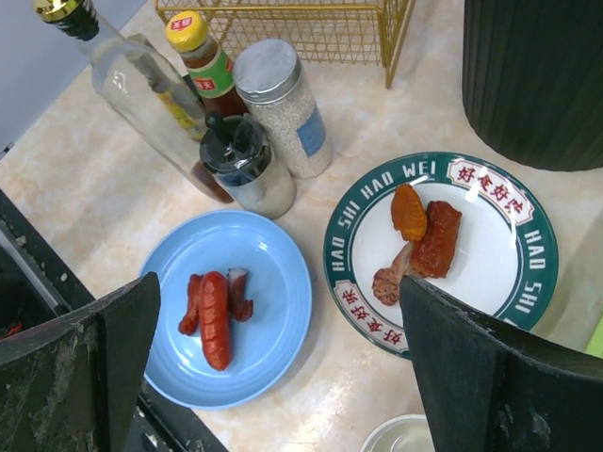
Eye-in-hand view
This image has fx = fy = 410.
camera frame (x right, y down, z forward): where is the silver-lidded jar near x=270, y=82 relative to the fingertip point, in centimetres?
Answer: (-1.1, -13.8, 17.6)
